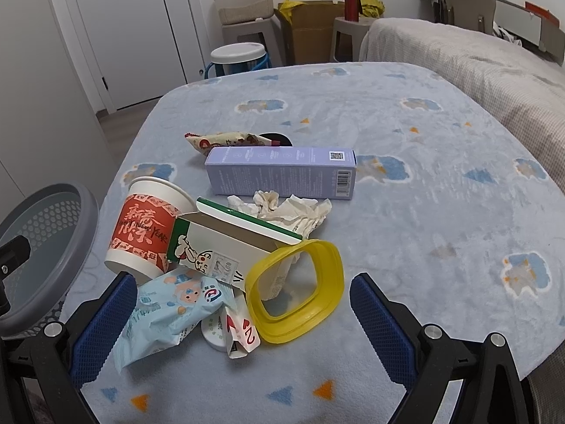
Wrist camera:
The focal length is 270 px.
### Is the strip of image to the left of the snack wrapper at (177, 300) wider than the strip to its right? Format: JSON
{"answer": "no"}

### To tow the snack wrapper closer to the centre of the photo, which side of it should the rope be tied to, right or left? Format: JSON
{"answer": "right"}

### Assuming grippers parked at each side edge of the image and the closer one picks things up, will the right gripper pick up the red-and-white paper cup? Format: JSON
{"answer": "no"}

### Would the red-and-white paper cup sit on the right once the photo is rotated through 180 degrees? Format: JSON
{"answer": "yes"}

